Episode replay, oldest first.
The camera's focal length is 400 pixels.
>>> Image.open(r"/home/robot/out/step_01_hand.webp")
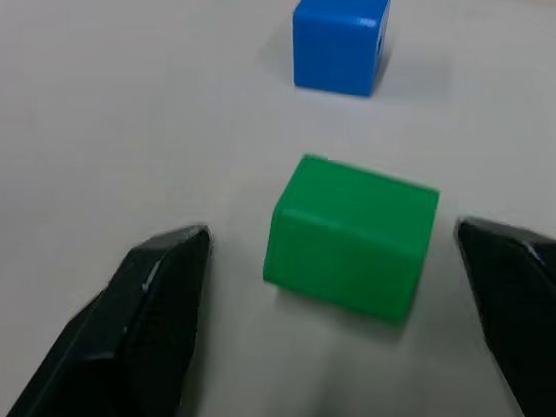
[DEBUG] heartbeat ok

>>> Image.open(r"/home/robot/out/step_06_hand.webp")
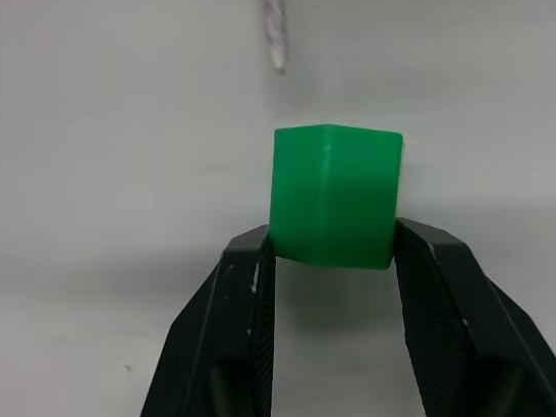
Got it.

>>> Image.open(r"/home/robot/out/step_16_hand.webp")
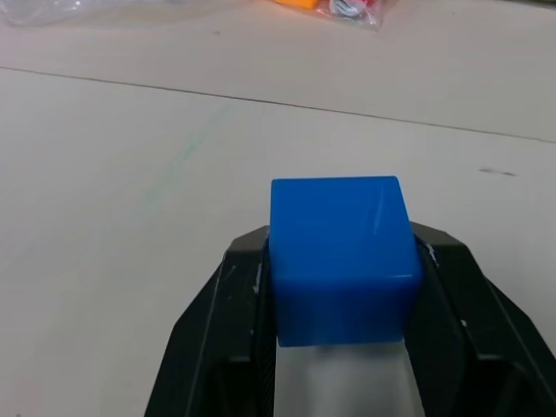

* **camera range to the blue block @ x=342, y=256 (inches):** 3
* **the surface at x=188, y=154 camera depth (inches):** 6
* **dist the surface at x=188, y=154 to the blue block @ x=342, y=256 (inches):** 4
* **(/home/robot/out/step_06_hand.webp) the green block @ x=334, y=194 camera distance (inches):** 3
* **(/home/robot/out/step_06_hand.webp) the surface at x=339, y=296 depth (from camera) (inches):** 4
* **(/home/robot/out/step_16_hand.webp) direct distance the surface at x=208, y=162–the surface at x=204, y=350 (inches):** 4
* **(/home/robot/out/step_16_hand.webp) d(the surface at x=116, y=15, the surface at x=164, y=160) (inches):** 6
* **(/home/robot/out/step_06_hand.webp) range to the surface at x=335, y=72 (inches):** 4
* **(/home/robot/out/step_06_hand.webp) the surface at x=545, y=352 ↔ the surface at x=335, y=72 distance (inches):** 3
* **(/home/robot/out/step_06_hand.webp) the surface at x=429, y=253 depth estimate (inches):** 3
